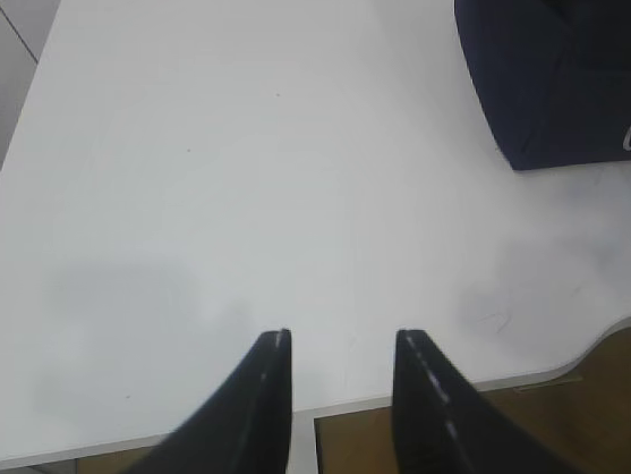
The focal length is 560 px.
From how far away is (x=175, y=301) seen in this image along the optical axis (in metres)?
0.397

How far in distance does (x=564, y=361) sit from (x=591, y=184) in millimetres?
134

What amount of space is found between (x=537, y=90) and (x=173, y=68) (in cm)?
35.7

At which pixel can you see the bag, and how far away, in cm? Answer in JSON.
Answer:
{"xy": [581, 62], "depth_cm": 30.8}

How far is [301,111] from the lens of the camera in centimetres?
48.4

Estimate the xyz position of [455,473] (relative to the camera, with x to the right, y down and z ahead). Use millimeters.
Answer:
(18, 30, 70)

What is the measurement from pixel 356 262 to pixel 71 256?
0.221 meters

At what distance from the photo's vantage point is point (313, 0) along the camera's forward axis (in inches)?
22.75

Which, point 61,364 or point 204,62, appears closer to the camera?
point 61,364

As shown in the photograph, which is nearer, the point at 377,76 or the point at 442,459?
the point at 442,459

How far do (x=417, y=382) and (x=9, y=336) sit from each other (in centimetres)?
39.1

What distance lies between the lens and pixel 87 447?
1.140ft

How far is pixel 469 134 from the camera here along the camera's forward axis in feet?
1.417

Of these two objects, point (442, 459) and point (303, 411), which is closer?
point (442, 459)

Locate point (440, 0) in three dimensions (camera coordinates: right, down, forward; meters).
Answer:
(0.121, -0.230, 0.538)

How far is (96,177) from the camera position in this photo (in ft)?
1.589

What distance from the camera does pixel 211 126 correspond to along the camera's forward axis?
49.6 cm

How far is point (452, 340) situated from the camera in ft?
1.124
